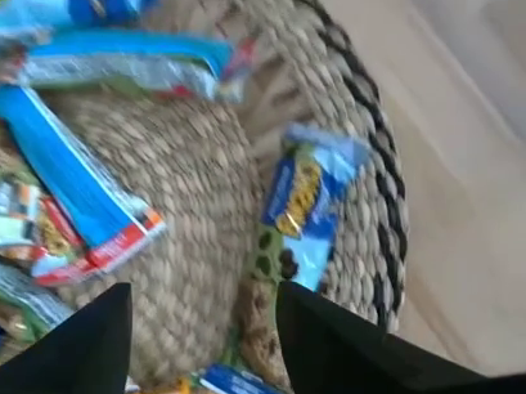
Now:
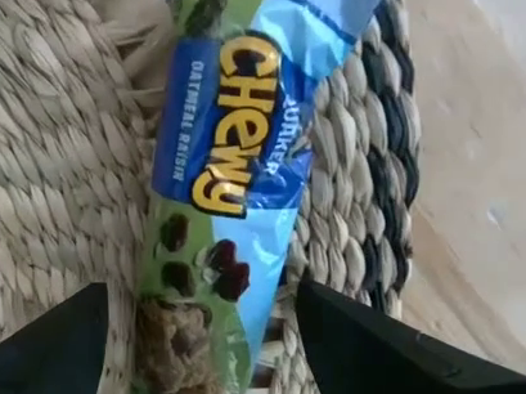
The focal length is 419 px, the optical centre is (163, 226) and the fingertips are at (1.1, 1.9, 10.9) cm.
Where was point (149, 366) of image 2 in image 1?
[240, 314]
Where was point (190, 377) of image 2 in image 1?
[261, 322]
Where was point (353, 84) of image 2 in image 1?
[370, 190]
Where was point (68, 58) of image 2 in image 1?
[233, 161]
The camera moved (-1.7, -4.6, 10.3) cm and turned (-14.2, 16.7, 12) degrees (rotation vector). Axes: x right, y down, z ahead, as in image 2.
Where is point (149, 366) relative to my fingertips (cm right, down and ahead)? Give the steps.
Same point in image 1: (240, 314)
Lens distortion: small
With the camera's turn undone = (240, 314) rotated by (14.2, -16.7, -12) degrees = (122, 204)
Shift in y = 204 − 366 = -162 px
Pixels from centre = 204 − 226 = -22 px
Depth = (focal length × move down − pixels from centre × move ahead) ÷ shift = (419 × (-4.6) − (-22) × 10.3) ÷ (-162) = (-1927.4 − (-226.6)) ÷ (-162) = -1700.8 ÷ (-162) = 10.5 cm
Right of the camera = (x − centre x) × depth ÷ focal length = (149 − 163) × 10.5 ÷ 419 = -0.4 cm
Down from the camera = (y − centre y) × depth ÷ focal length = (366 − 226) × 10.5 ÷ 419 = 3.5 cm
Offset = (right, down, depth) − fingertips = (-0.4, 3.5, 10.5) − (1.1, 1.9, 10.9) = (-1.5, 1.6, -0.4) cm
Between the fingers? maybe
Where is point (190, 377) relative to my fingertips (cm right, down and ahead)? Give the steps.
Same point in image 1: (261, 322)
Lens distortion: small
With the camera's turn undone = (261, 322) rotated by (14.2, -16.7, -12) degrees = (143, 207)
Shift in y = 207 − 377 = -170 px
Pixels from centre = 207 − 226 = -19 px
Depth = (focal length × move down − pixels from centre × move ahead) ÷ shift = (419 × (-4.6) − (-19) × 10.3) ÷ (-170) = (-1927.4 − (-195.7)) ÷ (-170) = -1731.7 ÷ (-170) = 10.2 cm
Right of the camera = (x − centre x) × depth ÷ focal length = (190 − 163) × 10.2 ÷ 419 = 0.7 cm
Down from the camera = (y − centre y) × depth ÷ focal length = (377 − 226) × 10.2 ÷ 419 = 3.7 cm
Offset = (right, down, depth) − fingertips = (0.7, 3.7, 10.2) − (1.1, 1.9, 10.9) = (-0.4, 1.8, -0.7) cm
Between the fingers? maybe
